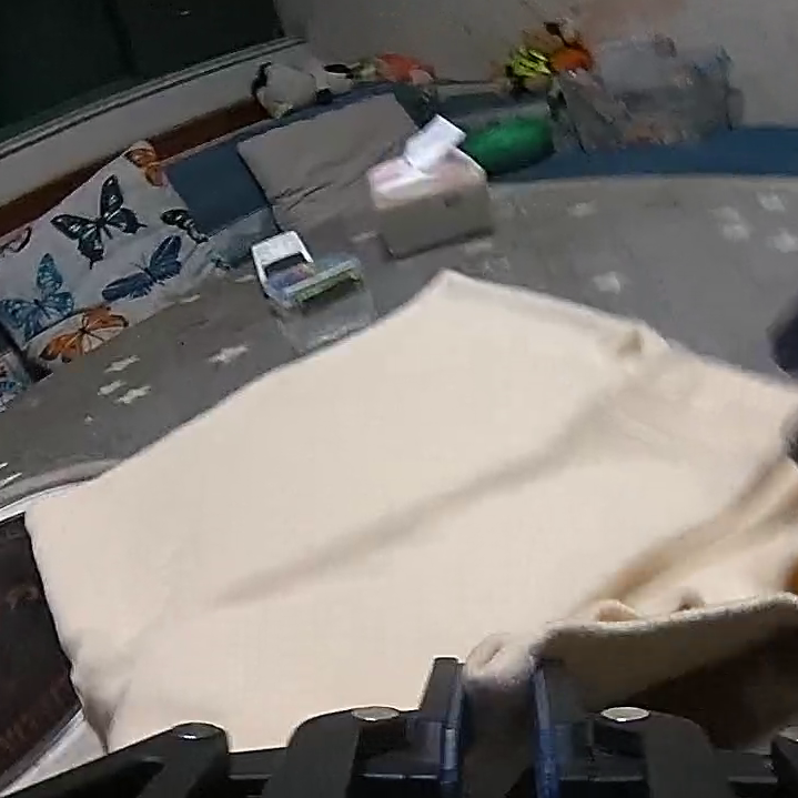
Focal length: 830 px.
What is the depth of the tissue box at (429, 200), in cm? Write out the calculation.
Real span ≈ 8.5 cm
Endpoints: (375, 212), (487, 188)
Apparent span = √((487 - 375)² + (212 - 188)²) = 115 px
Distance = focal length × real span / apparent span = 830 × 8.5 / 115 = 61.3 cm
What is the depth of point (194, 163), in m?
2.126
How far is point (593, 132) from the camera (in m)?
2.160
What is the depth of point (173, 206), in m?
1.999
